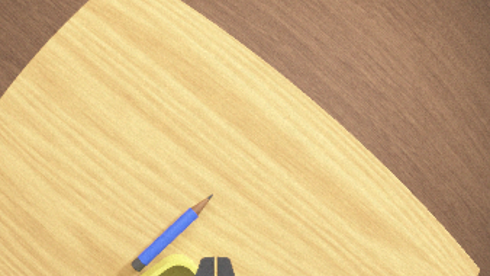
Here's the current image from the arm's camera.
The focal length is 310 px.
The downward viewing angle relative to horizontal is 72 degrees.
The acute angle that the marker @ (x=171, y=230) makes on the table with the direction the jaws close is 43 degrees.
